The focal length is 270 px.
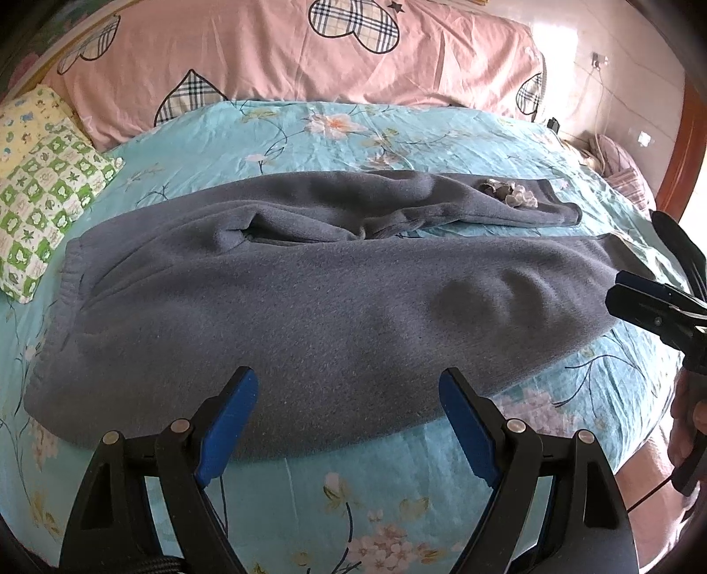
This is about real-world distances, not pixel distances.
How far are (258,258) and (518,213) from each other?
25.8 cm

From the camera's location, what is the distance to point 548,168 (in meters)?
0.365

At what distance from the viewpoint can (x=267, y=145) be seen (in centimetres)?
37.9

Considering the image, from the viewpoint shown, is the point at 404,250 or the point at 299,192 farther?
the point at 299,192

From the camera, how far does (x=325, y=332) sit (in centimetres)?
17.6

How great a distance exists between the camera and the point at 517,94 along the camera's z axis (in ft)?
1.671

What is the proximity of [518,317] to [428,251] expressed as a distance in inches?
3.47

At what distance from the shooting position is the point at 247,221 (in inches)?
8.41

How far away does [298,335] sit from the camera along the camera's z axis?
0.571ft

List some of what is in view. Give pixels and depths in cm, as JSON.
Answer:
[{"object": "flowery blue bed sheet", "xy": [353, 507], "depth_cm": 12.0}]

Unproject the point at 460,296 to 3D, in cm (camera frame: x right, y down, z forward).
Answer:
(8.4, 0.0, 19.1)

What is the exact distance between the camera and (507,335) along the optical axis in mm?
168

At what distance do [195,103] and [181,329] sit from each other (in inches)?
20.32

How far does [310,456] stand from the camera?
137mm

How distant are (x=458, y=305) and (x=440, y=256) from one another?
4.5 centimetres

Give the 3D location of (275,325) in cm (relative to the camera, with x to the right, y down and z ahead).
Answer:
(-4.9, 1.9, 17.7)

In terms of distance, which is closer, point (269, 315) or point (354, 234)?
point (269, 315)

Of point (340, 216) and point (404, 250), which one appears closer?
point (404, 250)
